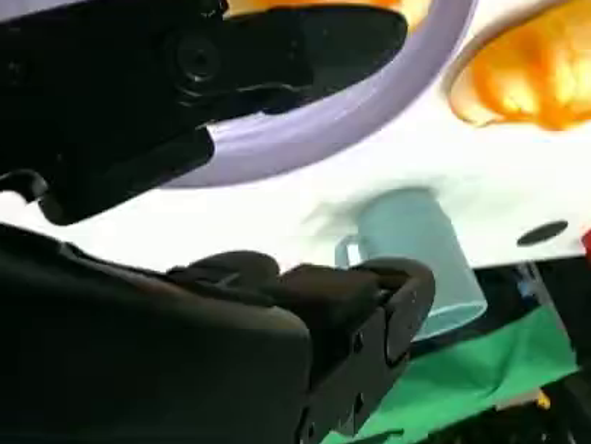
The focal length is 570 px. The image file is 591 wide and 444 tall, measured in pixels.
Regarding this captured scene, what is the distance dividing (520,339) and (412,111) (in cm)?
79.5

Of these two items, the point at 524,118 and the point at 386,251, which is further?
the point at 386,251

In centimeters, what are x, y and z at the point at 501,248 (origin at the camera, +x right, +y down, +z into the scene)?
(22.1, 2.8, 60.5)

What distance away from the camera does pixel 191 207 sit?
35.7 cm

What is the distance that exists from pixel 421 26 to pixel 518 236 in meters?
0.40

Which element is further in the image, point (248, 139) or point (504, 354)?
point (504, 354)

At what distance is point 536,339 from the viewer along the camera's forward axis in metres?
1.01

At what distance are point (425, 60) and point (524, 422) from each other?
13.635 feet

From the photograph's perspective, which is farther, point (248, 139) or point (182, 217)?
point (182, 217)

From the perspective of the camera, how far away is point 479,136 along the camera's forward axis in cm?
36.7

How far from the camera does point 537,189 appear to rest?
18.84 inches

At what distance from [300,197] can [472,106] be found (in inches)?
5.09

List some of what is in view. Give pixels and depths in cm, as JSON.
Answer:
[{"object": "bread", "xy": [565, 58], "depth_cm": 26.1}]

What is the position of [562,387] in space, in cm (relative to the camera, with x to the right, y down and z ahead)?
(59.2, 36.9, 125.0)

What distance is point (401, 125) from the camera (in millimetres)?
332

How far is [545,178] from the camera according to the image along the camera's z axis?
0.46m

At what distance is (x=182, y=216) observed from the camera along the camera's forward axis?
1.191 feet

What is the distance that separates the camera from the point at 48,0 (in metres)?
0.20
